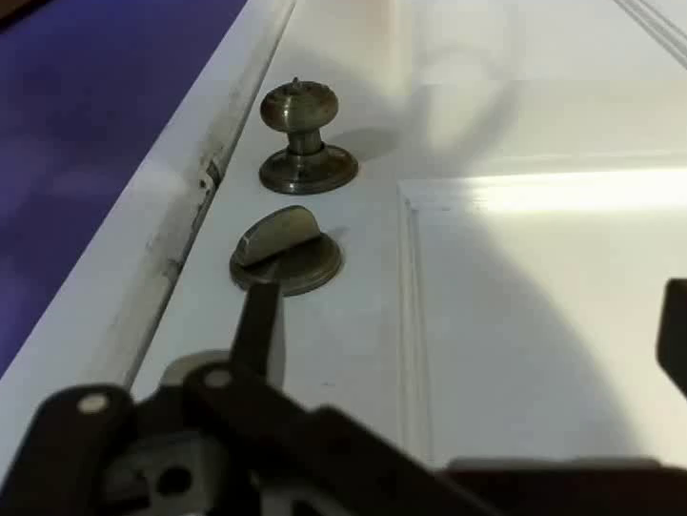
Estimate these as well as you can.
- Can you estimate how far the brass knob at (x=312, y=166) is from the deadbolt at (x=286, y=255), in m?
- 0.111 m
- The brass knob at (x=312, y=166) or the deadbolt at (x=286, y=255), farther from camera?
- The brass knob
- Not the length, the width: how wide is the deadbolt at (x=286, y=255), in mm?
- 56 mm
